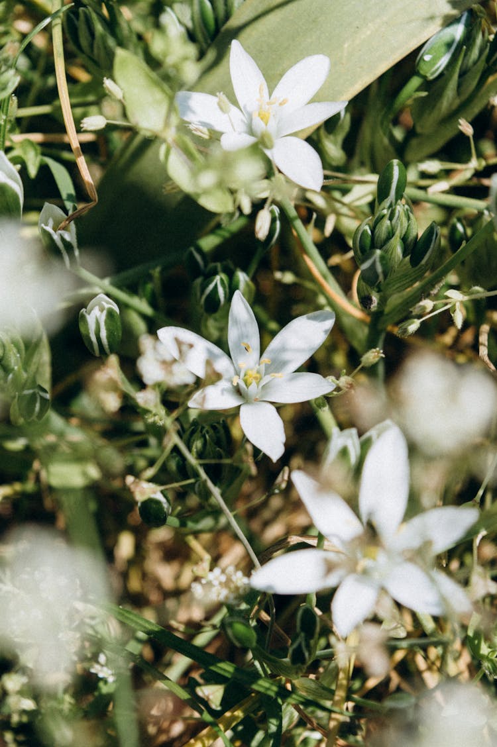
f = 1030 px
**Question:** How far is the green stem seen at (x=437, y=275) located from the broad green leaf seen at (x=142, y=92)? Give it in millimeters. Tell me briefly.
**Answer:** 66 mm or so.

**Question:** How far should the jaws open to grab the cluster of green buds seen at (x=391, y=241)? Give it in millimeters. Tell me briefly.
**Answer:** I'd say 16 mm.

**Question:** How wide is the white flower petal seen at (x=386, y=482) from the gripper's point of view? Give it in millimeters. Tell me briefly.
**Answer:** Somewhere near 8 mm.

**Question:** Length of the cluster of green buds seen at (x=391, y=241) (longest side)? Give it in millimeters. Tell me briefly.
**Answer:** 28 mm or so.

